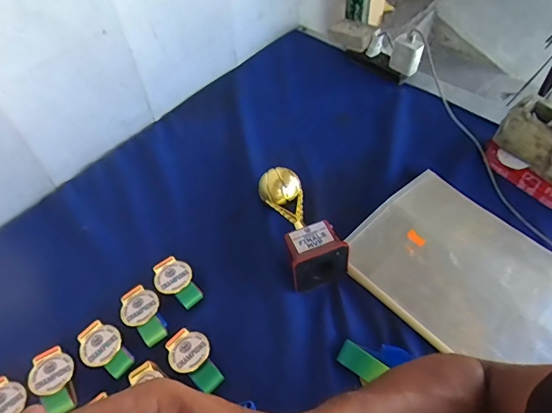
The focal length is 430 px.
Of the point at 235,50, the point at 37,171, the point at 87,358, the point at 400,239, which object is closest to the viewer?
the point at 87,358

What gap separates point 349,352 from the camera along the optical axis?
490 mm

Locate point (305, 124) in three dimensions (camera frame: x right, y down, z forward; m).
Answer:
(0.049, -0.137, 0.710)

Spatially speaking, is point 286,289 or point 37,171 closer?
point 286,289

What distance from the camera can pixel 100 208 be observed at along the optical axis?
2.133ft

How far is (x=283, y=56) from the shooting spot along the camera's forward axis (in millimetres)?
836

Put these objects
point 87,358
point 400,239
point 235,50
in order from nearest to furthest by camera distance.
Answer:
point 87,358, point 400,239, point 235,50

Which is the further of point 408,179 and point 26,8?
point 408,179

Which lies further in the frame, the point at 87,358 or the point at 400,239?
the point at 400,239

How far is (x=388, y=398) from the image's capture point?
27.6 centimetres

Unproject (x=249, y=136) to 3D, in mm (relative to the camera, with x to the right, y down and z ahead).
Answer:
(-45, -117, 712)

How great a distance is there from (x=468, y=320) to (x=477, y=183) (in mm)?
215

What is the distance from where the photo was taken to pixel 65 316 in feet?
1.758

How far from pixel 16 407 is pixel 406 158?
23.76 inches

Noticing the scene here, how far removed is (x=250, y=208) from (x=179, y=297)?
164 millimetres

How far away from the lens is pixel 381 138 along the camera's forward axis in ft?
2.221

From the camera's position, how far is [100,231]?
62.3 centimetres

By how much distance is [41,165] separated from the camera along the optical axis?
2.081ft

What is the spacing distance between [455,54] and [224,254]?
1.579m

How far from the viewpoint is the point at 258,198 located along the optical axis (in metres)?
0.625

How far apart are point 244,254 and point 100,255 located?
0.203m

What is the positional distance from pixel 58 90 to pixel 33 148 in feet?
0.301

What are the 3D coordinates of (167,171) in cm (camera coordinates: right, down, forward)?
(-17.5, -5.7, 68.9)
